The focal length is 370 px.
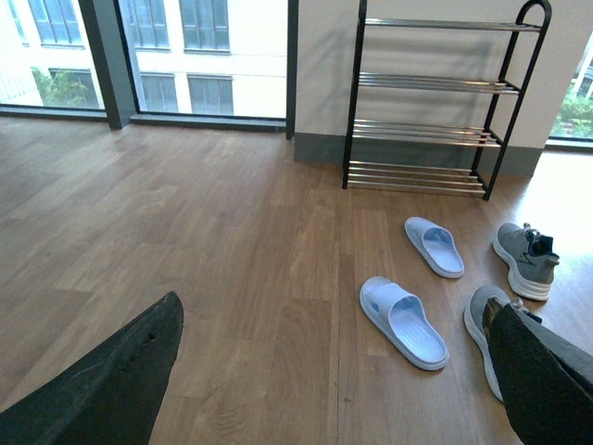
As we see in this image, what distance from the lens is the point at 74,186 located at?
1299 mm

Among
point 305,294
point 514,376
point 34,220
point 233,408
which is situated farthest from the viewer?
point 34,220

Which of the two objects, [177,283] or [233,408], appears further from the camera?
[177,283]

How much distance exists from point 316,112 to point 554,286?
0.931m

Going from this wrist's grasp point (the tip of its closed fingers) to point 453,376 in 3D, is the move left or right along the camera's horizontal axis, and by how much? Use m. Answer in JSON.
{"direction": "right", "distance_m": 0.275}

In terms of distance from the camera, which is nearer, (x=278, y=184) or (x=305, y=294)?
(x=305, y=294)

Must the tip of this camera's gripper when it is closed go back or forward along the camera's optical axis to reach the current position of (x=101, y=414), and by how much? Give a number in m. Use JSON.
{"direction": "back", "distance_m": 0.036}

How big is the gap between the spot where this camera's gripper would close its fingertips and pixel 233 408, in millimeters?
590

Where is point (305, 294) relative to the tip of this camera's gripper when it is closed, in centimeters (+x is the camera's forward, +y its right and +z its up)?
(73.0, 1.2, -12.9)

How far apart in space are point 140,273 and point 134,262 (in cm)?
5.2

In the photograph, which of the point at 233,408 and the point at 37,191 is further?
the point at 37,191

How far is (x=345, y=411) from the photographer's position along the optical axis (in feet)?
1.987

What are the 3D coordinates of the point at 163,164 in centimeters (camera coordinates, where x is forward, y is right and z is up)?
(146.6, -52.7, 24.9)

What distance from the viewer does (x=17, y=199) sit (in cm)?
120.8

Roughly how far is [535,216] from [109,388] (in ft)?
4.413

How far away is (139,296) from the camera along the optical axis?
82.2cm

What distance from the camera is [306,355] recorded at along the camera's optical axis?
27.45 inches

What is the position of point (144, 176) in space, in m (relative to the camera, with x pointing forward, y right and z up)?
(1.370, -0.565, 0.188)

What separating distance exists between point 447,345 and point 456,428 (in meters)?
0.177

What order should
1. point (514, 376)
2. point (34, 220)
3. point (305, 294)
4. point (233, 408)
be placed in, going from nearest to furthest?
1. point (514, 376)
2. point (233, 408)
3. point (305, 294)
4. point (34, 220)

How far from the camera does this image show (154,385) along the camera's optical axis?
0.085 m

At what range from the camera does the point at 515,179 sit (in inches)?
54.98

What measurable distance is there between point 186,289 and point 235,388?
0.947 ft

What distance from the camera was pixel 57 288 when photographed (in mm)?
837

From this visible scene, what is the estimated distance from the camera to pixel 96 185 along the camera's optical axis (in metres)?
1.300

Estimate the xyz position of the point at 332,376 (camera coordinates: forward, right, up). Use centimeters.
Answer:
(66.0, 6.4, -26.8)

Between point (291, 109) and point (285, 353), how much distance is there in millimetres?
1211
